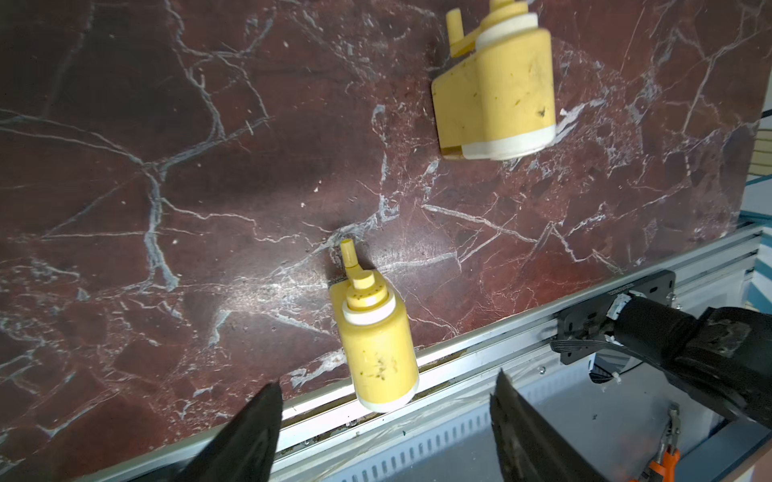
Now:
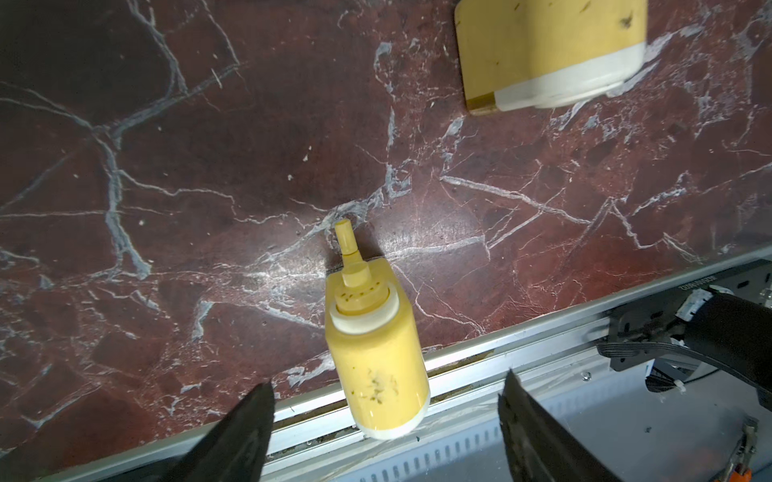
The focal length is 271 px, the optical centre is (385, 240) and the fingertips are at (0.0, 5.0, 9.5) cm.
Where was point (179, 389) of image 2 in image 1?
[192, 393]
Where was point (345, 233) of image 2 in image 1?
[348, 250]
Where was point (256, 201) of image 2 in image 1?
[274, 224]
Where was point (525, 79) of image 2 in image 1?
[482, 141]
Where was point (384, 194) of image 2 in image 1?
[377, 218]
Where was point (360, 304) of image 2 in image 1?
[368, 302]
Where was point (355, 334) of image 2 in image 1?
[364, 325]
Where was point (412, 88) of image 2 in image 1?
[400, 138]
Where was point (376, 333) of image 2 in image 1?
[380, 323]
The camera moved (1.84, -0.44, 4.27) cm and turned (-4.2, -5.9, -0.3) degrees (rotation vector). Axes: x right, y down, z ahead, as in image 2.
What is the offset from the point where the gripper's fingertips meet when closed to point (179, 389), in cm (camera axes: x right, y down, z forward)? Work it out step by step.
Match in image 1: (192, 393)
Lens distortion: small
Without the rotation = (192, 393) rotated by (4.2, 5.9, 0.3) degrees = (236, 358)
Parallax in x = 236 − 179 = 57 px
Pixels from centre = 236 − 385 = -149 px
Depth = (focal length × move right − pixels from centre × move ahead) / parallax = (271 × 1.84 − (-149) × 4.27) / 57 = (498.64 − (-636.23)) / 57 = 1134.87 / 57 = 19.9 cm
Right of the camera ≈ -15.2 cm
Down from the camera ≈ 10.3 cm
Offset = (right, down, depth) − fingertips = (-15.2, 10.3, 19.9) − (0.0, 5.0, 9.5) = (-15.2, 5.3, 10.4) cm
If I closed now, would that point be between the fingertips? no
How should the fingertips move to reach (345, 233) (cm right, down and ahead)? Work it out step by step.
Match in image 1: (348, 250)
Lens distortion: small
Without the rotation = (348, 250) rotated by (4.2, 5.9, 0.3) degrees = (376, 230)
Parallax in x = 376 − 345 = 31 px
Pixels from centre = 376 − 385 = -9 px
Depth = (focal length × move right − pixels from centre × move ahead) / parallax = (271 × 1.84 − (-9) × 4.27) / 31 = (498.64 − (-38.43)) / 31 = 537.07 / 31 = 17.3 cm
Right of the camera = (x − centre x) × depth / focal length = (345 − 385) × 17.3 / 271 = -2.6 cm
Down from the camera = (y − centre y) × depth / focal length = (233 − 240) × 17.3 / 271 = -0.4 cm
Offset = (right, down, depth) − fingertips = (-2.6, -0.4, 17.3) − (0.0, 5.0, 9.5) = (-2.6, -5.4, 7.8) cm
If I closed now, would that point be between the fingertips? no
